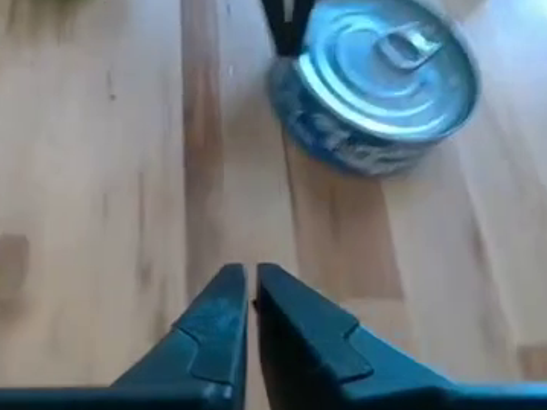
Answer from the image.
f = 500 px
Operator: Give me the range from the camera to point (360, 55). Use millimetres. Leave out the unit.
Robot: 209
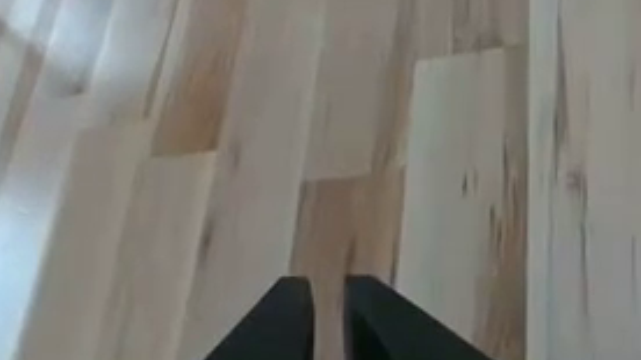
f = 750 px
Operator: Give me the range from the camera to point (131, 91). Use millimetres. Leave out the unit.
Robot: 371
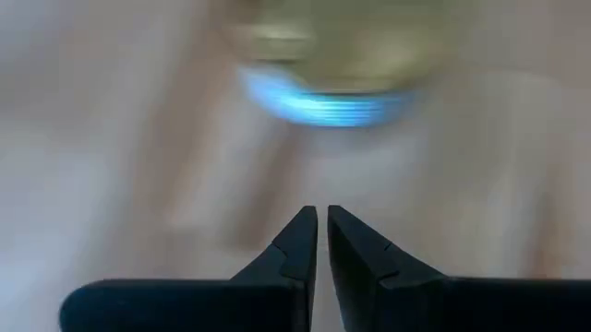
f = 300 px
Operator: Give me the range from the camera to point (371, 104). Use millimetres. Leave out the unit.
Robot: 135
